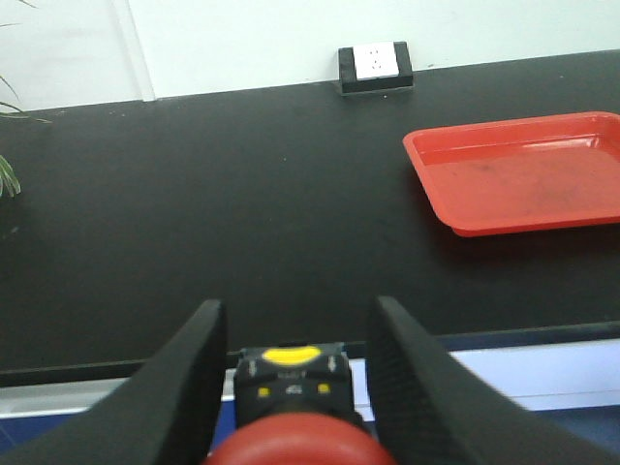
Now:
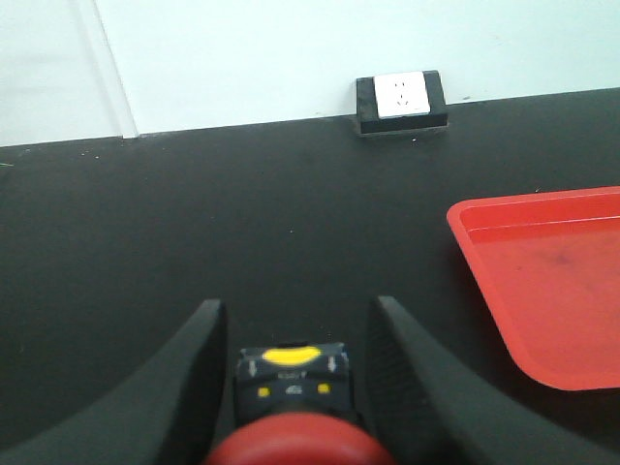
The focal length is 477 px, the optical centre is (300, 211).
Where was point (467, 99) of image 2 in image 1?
[430, 66]
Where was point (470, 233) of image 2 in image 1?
[421, 155]
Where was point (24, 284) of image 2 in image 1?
[80, 196]
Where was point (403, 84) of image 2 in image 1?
[377, 52]
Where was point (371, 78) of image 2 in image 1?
[351, 48]
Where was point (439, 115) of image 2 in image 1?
[406, 77]
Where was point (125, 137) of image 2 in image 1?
[145, 100]
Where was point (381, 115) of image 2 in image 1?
[359, 77]
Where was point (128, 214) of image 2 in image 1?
[155, 152]
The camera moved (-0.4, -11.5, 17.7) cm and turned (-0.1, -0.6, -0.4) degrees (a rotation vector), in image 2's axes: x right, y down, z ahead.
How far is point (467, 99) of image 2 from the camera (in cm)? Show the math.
Match in image 1: (430, 66)
Lens distortion: small
Corrected for the turn = (430, 66) rotated by (0.1, 0.6, 0.4) degrees = (436, 66)
Parallax in y = 66 - 99 = -33 px
Pixels from centre = 66 - 211 = -145 px
Depth = (focal length · move down - pixels from centre · move ahead) / parallax = (477 · (-11.5) - (-145) · 17.7) / (-33) = (-5485.5 - (-2566.5)) / (-33) = -2919 / (-33) = 88.5 cm
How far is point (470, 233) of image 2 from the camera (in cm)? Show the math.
Match in image 1: (421, 155)
Lens distortion: small
Corrected for the turn = (421, 155) rotated by (0.1, 0.6, 0.4) degrees = (427, 155)
Parallax in y = 155 - 233 = -78 px
Pixels from centre = 155 - 211 = -56 px
Depth = (focal length · move down - pixels from centre · move ahead) / parallax = (477 · (-11.5) - (-56) · 17.7) / (-78) = (-5485.5 - (-991.2)) / (-78) = -4494.3 / (-78) = 57.6 cm
